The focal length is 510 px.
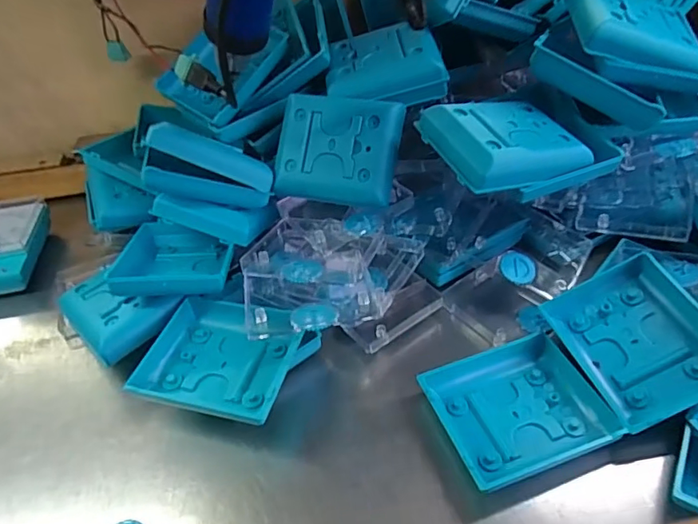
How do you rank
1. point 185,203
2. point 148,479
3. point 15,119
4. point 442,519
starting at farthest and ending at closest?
point 15,119 → point 185,203 → point 148,479 → point 442,519

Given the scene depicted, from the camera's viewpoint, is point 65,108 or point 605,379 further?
point 65,108

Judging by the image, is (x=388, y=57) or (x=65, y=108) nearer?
(x=388, y=57)

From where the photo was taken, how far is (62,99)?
0.617 meters

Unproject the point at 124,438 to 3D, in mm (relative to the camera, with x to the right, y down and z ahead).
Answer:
(-173, 136, 392)

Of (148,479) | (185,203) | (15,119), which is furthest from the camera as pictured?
(15,119)

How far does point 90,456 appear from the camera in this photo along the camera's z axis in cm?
37.8

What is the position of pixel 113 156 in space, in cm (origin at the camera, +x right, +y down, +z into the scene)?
(-23.8, -10.6, 51.2)

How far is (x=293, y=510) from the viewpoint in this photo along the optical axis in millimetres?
342

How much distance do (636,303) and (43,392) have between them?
0.487 meters

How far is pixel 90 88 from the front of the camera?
609 millimetres

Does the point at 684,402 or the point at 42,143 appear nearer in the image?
the point at 684,402

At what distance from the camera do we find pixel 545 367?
40.2cm

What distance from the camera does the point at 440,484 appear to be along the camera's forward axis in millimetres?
345

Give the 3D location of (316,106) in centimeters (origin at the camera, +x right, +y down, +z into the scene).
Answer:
(-2.9, -13.8, 44.9)

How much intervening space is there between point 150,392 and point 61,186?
36.2 cm

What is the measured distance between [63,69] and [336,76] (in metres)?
0.356

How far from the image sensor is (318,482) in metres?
0.353

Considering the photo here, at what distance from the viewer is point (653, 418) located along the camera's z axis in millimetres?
346

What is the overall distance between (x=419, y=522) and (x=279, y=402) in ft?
0.467

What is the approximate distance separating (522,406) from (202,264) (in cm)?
29.8

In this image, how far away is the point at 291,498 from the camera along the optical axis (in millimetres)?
348

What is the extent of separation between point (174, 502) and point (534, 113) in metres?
0.403
